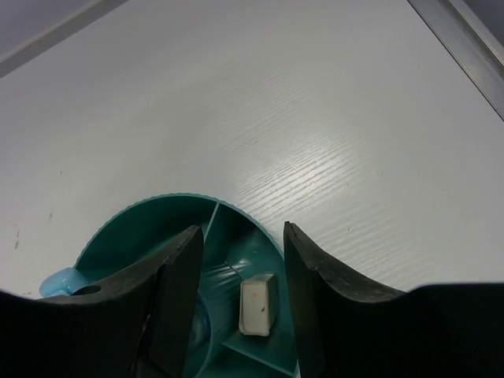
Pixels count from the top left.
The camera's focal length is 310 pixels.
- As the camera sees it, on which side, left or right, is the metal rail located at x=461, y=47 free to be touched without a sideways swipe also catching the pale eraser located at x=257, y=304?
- Right.
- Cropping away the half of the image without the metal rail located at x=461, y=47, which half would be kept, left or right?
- Right.
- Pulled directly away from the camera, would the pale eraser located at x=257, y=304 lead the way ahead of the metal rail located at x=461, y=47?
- No.
